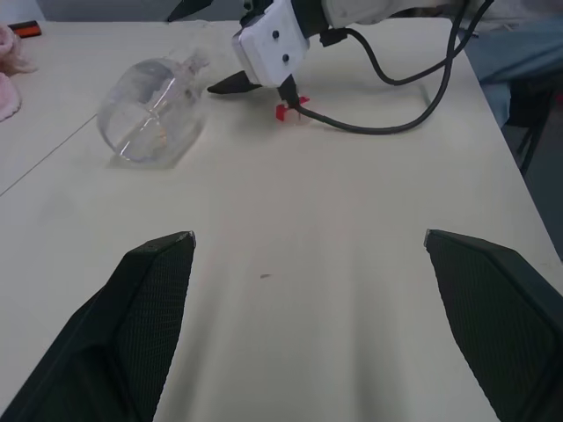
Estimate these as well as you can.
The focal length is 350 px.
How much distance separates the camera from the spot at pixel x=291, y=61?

28.6 cm.

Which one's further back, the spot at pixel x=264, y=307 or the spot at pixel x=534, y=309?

The spot at pixel x=264, y=307.

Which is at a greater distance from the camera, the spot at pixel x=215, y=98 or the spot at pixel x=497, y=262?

The spot at pixel x=215, y=98.

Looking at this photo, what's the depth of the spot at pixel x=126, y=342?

6.1 cm.

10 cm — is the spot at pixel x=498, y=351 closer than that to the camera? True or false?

True.

